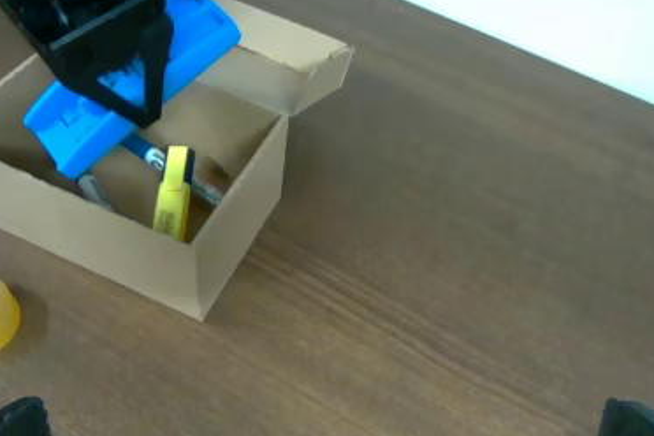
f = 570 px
- In a per-half count of items, which half's total, left or right, does the blue case at (79,130) add to?
- left
- If you had to nudge the yellow highlighter at (173,199) into the gripper's reach, which direction, left or right, in the camera frame would you nudge it?
- right
- Once the photo is flipped top to bottom, which side of the frame holds the blue case at (79,130), right or left?
- left
